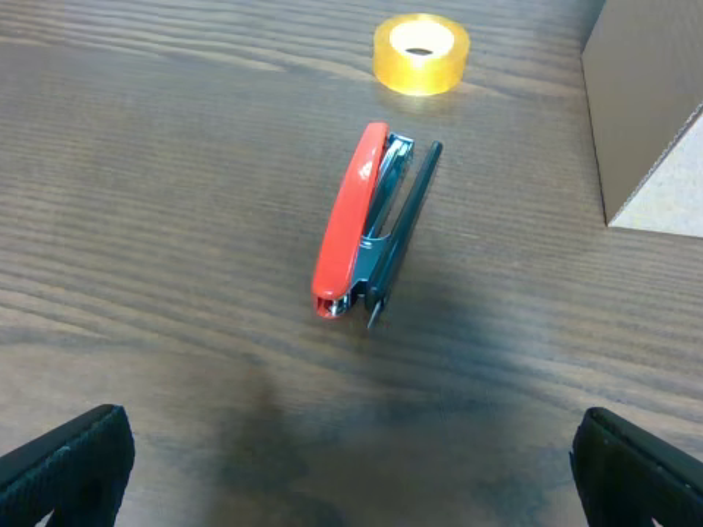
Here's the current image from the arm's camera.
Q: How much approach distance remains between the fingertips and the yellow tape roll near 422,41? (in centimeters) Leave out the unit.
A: 24.3
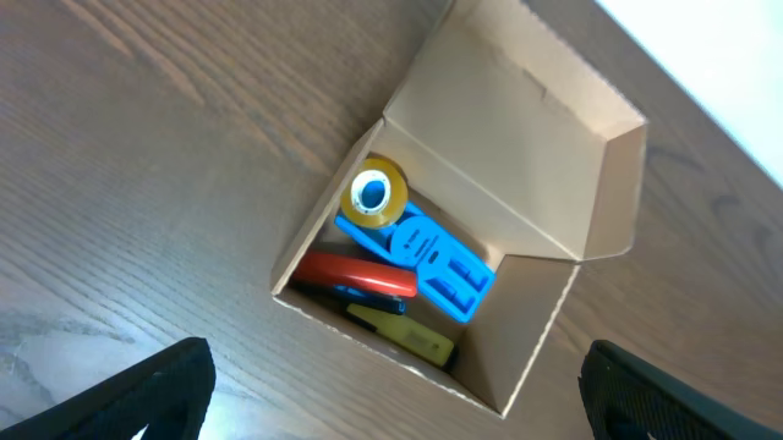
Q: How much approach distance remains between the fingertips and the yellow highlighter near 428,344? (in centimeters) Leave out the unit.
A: 20.0
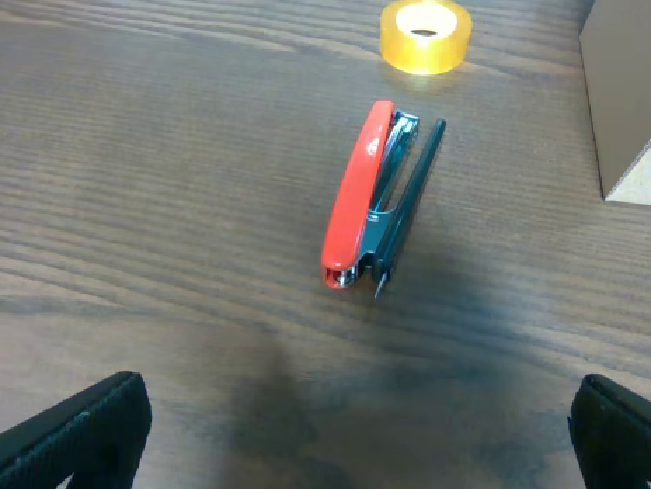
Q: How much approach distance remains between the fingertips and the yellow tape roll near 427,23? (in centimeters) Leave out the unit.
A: 24.3
